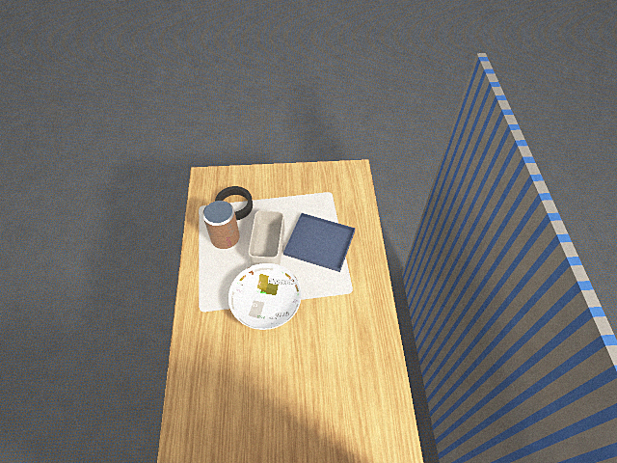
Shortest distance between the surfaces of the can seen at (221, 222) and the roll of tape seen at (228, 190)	17 millimeters
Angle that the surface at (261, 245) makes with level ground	0 deg
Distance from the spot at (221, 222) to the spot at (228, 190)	189 millimeters
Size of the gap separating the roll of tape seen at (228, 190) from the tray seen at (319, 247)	130 millimeters
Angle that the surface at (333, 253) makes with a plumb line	90 deg
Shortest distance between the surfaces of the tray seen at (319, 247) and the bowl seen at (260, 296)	58 millimeters
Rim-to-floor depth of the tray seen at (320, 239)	12 millimeters
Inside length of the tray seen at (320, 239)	143 millimeters
